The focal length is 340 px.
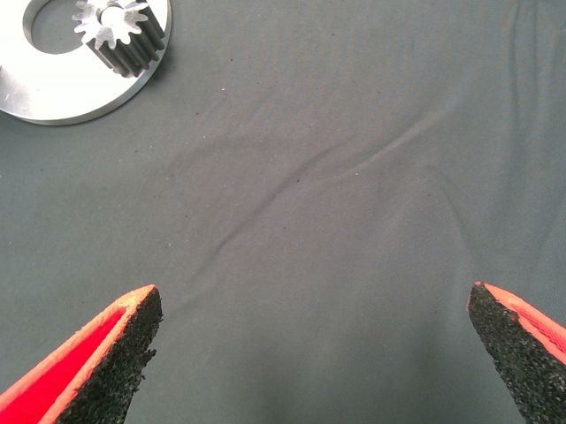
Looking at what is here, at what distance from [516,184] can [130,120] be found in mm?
228

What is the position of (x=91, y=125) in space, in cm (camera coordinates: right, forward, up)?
(-11.7, 20.5, 5.6)

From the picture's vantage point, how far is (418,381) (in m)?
0.176

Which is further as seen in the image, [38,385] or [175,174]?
[175,174]

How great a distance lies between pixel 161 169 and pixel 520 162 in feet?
0.681

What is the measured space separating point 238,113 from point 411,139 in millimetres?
103

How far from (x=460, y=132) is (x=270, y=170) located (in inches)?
4.45

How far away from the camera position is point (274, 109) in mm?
203

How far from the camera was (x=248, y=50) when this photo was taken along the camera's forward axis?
0.210 m

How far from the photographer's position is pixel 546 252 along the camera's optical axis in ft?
0.607

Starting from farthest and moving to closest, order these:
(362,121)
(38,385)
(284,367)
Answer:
(362,121) → (284,367) → (38,385)

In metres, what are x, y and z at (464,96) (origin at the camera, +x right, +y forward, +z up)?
(0.107, 0.201, 0.073)

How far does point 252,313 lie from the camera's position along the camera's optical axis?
7.28 inches

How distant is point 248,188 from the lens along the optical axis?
0.196 meters

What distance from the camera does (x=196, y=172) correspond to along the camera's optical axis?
0.198m

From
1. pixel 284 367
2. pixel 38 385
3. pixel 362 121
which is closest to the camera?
pixel 38 385

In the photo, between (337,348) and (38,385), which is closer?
(38,385)

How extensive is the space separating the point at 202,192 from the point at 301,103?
78 mm

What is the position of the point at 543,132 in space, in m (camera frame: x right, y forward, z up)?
(0.150, 0.196, 0.050)

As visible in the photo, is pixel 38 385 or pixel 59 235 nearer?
pixel 38 385

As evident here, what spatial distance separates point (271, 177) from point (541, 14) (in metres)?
0.195

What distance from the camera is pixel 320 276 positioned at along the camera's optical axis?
0.187m

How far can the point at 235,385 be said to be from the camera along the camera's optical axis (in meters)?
0.179
